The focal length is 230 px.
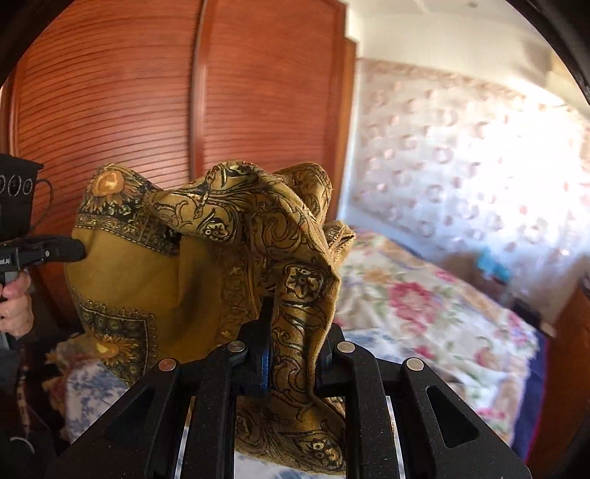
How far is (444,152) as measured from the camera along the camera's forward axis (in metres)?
1.307

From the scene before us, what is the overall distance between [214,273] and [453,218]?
6.007 feet

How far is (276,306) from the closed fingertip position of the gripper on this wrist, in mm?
40

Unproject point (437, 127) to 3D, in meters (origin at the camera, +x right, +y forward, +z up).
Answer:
(1.106, 1.273, 0.879)

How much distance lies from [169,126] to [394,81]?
1762 mm

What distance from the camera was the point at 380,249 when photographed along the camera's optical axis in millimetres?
1164

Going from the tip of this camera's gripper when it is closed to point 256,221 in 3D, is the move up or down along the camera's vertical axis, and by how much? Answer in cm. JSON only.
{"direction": "up", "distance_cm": 4.8}

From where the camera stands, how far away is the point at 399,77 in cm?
131.5

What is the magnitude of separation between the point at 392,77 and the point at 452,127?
664mm

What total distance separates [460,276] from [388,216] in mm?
843

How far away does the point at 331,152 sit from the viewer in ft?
3.596

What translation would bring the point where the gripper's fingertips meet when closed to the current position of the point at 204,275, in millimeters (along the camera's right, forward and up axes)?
(-61, 18, 14)

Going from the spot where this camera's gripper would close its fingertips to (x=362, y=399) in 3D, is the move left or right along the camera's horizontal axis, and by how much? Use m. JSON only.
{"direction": "right", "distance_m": 0.017}

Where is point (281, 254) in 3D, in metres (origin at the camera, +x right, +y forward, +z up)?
(-0.004, 0.105, -0.005)

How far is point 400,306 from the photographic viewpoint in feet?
2.701

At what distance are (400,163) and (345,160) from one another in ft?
1.843

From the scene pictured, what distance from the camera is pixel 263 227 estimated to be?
0.112 metres

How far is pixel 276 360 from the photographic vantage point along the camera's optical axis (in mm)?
76

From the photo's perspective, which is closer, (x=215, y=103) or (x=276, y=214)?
(x=276, y=214)

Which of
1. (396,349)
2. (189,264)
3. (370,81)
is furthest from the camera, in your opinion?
(370,81)

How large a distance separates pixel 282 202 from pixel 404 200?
6.242ft

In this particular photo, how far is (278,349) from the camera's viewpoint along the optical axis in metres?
0.078

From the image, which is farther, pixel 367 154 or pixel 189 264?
pixel 367 154

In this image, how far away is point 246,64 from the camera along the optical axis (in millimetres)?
618

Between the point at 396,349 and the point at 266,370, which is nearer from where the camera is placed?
the point at 266,370

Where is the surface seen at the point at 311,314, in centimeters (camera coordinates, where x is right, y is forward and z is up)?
(0.8, 8.5, -2.8)

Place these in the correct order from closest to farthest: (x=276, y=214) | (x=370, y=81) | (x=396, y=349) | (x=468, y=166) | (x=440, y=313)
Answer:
(x=276, y=214), (x=396, y=349), (x=440, y=313), (x=468, y=166), (x=370, y=81)
